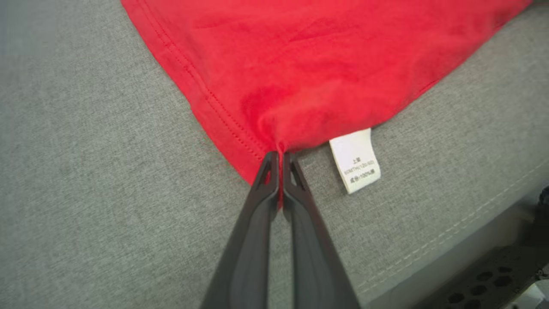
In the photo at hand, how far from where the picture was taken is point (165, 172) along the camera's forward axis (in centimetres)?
12.5

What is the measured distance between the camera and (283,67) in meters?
0.135

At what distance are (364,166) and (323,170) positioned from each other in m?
0.023

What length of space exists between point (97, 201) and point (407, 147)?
0.188 metres

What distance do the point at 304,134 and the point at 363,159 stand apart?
0.036 m

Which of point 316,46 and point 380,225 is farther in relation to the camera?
point 316,46

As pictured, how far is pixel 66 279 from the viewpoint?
113mm

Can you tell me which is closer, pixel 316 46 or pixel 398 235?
pixel 398 235

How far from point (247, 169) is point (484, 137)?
0.147m

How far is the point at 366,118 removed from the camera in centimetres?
12.2

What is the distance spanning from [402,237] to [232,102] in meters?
0.126

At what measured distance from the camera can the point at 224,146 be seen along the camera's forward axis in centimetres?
12.5

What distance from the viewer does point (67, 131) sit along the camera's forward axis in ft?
0.452

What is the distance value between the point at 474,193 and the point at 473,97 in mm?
60

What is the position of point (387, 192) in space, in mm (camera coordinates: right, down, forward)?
(65, 26, 118)

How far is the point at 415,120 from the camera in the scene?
12.4cm

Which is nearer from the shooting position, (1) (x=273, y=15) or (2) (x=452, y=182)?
(2) (x=452, y=182)

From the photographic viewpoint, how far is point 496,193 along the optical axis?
123 millimetres

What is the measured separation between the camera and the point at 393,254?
11.5 cm

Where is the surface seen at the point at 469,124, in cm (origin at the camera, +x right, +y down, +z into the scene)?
(12.0, -1.4, 12.4)

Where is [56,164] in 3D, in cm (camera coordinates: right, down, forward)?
(-14.3, 1.1, 13.2)
